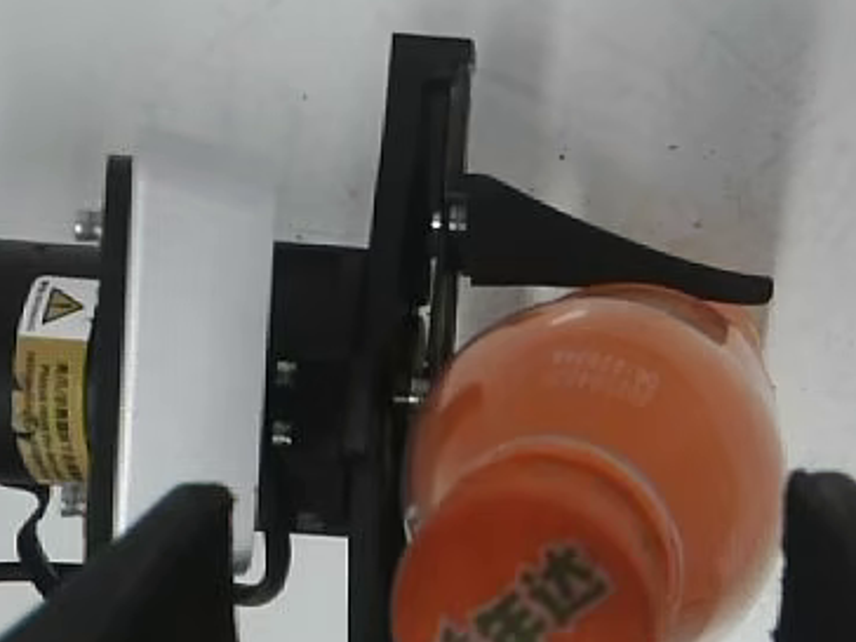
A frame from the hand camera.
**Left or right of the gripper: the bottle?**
right

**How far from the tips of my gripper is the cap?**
3 mm

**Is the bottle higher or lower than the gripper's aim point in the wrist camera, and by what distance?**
up 2 mm

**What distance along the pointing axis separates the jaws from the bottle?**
18 mm

